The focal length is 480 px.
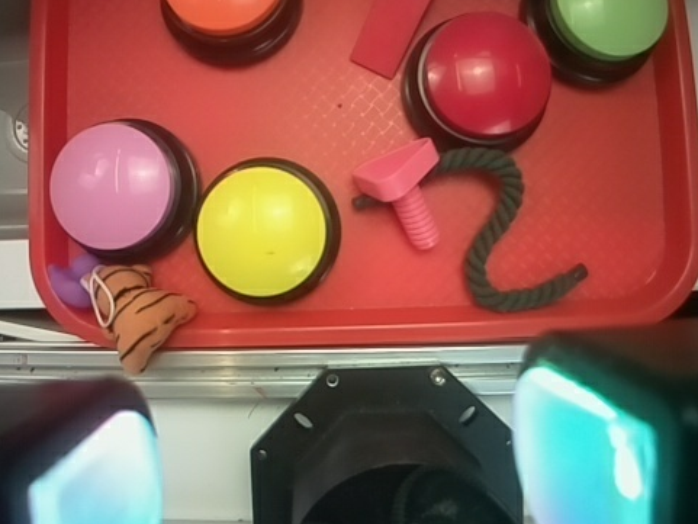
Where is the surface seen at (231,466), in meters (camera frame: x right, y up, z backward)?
(-0.071, -0.124, -0.290)

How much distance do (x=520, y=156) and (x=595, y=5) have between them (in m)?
0.096

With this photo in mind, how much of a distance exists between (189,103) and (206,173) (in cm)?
4.5

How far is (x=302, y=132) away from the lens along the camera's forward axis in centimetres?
28.9

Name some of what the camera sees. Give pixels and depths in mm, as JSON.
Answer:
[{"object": "tray", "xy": [626, 273], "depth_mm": 299}, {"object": "pink toy", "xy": [404, 190], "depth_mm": 249}]

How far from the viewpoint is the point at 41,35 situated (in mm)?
276

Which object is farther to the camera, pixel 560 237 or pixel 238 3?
pixel 560 237

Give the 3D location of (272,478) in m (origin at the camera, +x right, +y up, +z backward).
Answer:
(-0.043, -0.120, -0.267)

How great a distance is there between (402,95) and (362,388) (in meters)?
0.175

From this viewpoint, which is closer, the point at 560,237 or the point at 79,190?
the point at 79,190

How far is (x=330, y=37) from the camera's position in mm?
289

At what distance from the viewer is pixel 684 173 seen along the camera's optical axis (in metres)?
0.288

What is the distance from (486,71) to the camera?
254 mm

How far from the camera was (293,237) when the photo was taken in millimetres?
257

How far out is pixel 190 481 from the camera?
28.9 centimetres

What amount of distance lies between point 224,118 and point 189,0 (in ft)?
0.224

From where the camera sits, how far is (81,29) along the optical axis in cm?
28.6
